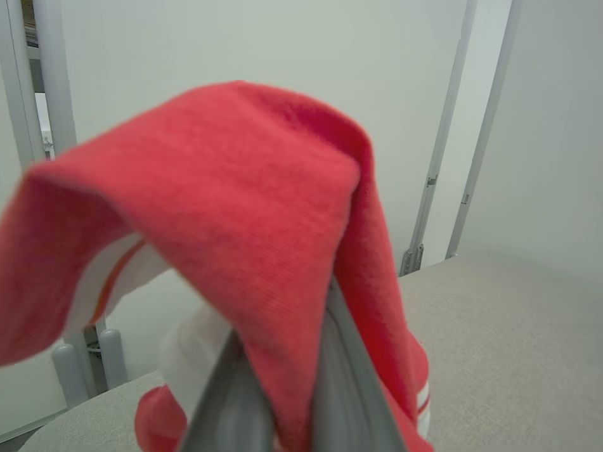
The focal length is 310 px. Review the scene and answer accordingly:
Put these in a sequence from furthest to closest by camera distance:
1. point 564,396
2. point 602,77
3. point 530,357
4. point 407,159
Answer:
1. point 407,159
2. point 602,77
3. point 530,357
4. point 564,396

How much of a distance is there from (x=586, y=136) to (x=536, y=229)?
0.266 m

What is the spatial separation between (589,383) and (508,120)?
2.345 feet

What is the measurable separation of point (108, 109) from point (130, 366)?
1.781 feet

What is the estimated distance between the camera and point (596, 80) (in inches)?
26.90

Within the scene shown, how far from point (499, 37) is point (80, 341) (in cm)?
127.3

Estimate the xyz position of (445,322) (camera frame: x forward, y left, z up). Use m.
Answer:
(0.541, -0.251, -0.168)

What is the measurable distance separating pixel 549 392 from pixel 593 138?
2.098 feet

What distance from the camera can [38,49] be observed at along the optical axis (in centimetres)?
40.3

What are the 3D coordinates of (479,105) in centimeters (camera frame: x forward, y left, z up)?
(93.6, -54.3, 36.8)

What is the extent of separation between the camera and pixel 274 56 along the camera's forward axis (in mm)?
615

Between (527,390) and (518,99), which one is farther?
(518,99)

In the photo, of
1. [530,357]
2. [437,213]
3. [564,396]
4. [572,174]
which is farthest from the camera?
[437,213]

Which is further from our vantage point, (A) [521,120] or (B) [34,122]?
(A) [521,120]

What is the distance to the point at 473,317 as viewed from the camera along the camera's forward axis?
558 millimetres

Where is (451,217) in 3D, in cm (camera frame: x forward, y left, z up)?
(110.3, -53.3, 3.2)

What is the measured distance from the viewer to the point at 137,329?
2.148ft

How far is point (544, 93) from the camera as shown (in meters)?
0.779

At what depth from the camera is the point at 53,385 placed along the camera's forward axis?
57.6 centimetres

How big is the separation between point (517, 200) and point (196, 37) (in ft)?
3.029

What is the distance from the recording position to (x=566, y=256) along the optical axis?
0.806m

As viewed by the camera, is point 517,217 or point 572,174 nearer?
point 572,174

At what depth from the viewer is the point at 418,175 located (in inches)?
42.53
